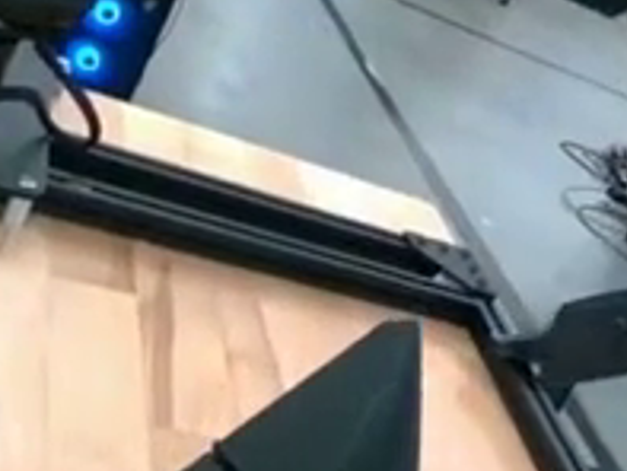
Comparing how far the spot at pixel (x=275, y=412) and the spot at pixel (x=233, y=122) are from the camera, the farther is the spot at pixel (x=233, y=122).
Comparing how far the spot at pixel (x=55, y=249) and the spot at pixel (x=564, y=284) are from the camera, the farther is the spot at pixel (x=564, y=284).
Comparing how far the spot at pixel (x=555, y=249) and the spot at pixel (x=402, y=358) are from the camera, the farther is the spot at pixel (x=555, y=249).
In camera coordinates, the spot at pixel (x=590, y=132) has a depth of 4.73 metres.
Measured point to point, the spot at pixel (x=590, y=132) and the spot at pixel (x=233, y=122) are 2.26 metres apart.
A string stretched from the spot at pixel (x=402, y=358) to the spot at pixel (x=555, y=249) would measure 3.35 metres.
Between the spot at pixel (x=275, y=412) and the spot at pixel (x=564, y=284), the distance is 3.13 metres.
